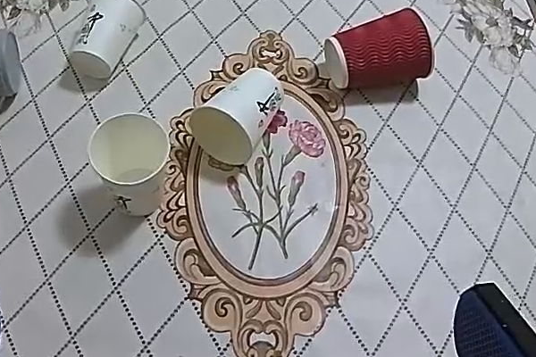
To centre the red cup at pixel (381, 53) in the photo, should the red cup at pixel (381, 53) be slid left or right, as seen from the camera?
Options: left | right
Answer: left
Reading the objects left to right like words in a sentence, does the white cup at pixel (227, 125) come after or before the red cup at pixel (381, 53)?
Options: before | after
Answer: before
